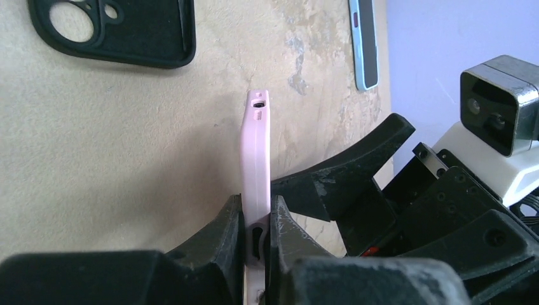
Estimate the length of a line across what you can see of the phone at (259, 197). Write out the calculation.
Physical size ≈ 1.1 cm
Endpoints: (242, 197), (270, 197)
Size in the image = 270 - 242 = 28 px
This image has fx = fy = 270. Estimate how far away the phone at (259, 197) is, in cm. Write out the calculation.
Distance = focal length × physical size / size in the image = 270 × 1.1 / 28 = 10.6 cm
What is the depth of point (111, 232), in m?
0.140
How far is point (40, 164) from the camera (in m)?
0.116
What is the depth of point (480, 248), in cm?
11.7
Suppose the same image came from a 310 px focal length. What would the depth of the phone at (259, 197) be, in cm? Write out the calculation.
Distance = focal length × physical size / size in the image = 310 × 1.1 / 28 = 12.2 cm
